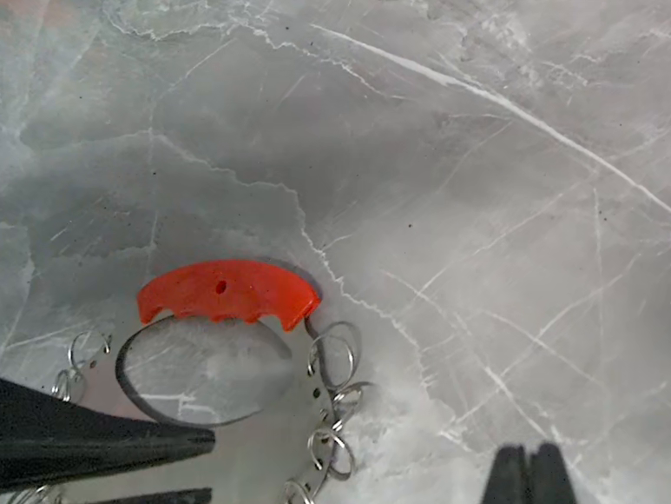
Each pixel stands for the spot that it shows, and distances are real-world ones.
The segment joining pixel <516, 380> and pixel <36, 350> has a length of 29.4 centimeters.
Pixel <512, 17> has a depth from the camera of 28.8 centimeters.
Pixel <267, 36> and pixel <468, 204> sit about 20.6 centimeters from each other.
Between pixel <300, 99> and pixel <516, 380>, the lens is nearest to pixel <516, 380>.
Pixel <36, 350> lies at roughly 41.6 centimeters from the camera.
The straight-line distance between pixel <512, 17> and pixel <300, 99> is 13.6 centimeters.
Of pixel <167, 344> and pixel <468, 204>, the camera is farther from pixel <167, 344>.
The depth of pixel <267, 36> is 40.4 centimeters.
